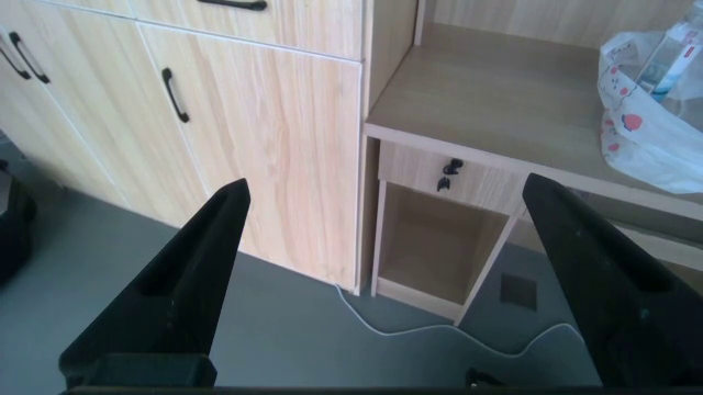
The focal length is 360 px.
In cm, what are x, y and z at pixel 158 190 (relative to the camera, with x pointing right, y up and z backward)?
(-57.2, 4.4, -106.9)

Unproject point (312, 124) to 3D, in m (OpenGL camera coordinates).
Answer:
(-0.075, 0.152, -0.685)

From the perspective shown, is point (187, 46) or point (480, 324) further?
point (480, 324)

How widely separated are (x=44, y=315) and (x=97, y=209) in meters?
0.405

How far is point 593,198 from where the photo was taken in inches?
25.08

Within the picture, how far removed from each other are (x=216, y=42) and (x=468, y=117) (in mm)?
465

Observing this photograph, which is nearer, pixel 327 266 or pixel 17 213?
pixel 327 266

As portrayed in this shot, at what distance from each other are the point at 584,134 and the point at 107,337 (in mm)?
742

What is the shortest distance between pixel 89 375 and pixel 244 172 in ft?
2.685

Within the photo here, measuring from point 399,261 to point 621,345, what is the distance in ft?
3.355

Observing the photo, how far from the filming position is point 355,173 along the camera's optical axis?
73.8 cm

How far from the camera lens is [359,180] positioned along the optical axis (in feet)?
2.455

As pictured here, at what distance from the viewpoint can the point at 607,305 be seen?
0.290 feet

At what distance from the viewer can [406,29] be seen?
29.48 inches

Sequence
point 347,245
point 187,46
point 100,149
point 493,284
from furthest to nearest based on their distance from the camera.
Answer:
1. point 493,284
2. point 100,149
3. point 347,245
4. point 187,46

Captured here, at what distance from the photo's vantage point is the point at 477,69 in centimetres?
76.5

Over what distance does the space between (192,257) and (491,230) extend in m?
0.876

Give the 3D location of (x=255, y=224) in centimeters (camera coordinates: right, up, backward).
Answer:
(-26.8, -5.4, -100.6)

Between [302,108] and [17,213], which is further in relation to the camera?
[17,213]

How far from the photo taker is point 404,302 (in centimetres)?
111.9

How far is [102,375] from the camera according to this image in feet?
0.215

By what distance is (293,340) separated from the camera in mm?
1066

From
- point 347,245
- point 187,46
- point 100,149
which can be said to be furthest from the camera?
point 100,149
